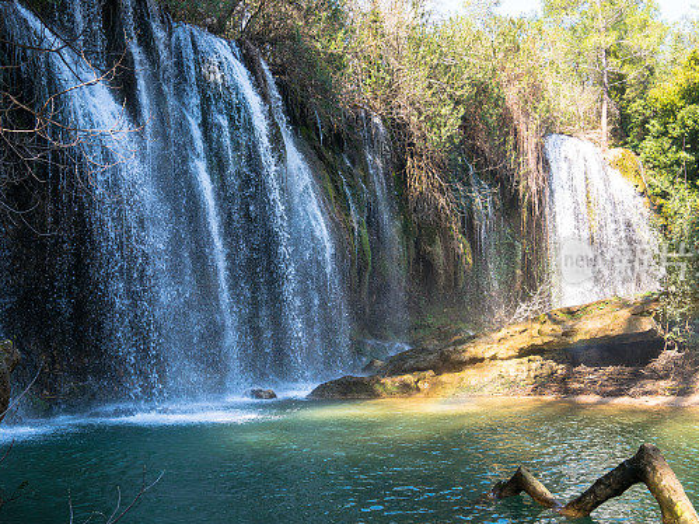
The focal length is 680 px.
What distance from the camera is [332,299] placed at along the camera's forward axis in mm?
15903

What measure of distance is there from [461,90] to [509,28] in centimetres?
403

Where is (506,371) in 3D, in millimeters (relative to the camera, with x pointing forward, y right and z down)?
(12475, 2808, 1980)

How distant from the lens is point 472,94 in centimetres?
2135

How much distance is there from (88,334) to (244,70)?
730 centimetres

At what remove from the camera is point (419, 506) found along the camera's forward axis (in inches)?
216

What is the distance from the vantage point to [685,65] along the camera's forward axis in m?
26.2

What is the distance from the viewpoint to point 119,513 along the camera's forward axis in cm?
534

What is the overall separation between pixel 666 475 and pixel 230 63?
13082 mm

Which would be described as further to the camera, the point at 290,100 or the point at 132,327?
the point at 290,100

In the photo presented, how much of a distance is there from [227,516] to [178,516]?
39cm

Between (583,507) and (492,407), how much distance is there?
5.76m

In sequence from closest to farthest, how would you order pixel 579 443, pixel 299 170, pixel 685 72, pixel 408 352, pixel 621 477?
pixel 621 477 < pixel 579 443 < pixel 408 352 < pixel 299 170 < pixel 685 72

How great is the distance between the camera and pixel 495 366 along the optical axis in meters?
12.6

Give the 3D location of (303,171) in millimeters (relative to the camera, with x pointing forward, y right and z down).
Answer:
(16489, -1135, -2188)

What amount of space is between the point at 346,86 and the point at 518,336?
346 inches

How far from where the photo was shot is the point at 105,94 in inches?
489

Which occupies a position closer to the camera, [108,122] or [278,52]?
[108,122]

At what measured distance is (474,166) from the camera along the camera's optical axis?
22.0m

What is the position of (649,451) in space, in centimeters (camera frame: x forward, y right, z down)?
(456, 194, 123)

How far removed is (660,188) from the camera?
25.8 metres

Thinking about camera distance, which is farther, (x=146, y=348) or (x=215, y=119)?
(x=215, y=119)

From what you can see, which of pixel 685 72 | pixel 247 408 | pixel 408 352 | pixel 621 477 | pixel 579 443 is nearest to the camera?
pixel 621 477
